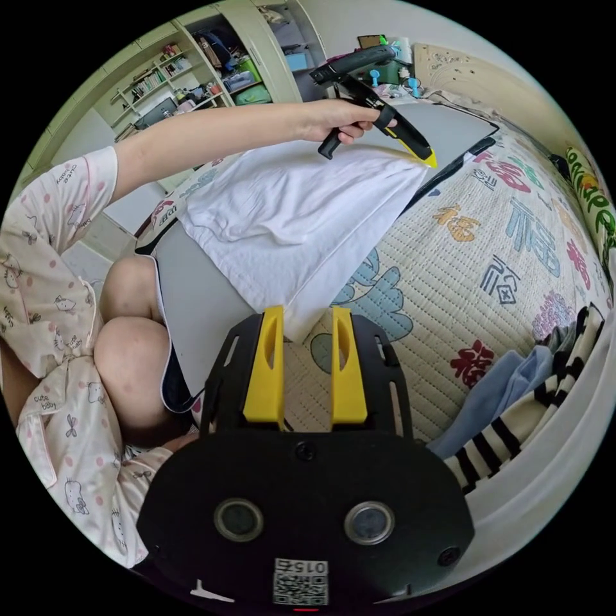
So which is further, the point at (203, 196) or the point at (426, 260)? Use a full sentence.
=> Seen from the camera, of the point at (203, 196) and the point at (426, 260) the further one is the point at (203, 196).
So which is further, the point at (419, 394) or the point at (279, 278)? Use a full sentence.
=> Seen from the camera, of the point at (419, 394) and the point at (279, 278) the further one is the point at (279, 278).
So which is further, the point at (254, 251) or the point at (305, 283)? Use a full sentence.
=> Seen from the camera, of the point at (254, 251) and the point at (305, 283) the further one is the point at (254, 251).
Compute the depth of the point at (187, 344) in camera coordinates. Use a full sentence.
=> The camera sees the point at (187, 344) at a depth of 34.5 centimeters.
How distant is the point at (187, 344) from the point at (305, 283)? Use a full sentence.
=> The distance from the point at (305, 283) to the point at (187, 344) is 28.9 centimeters.
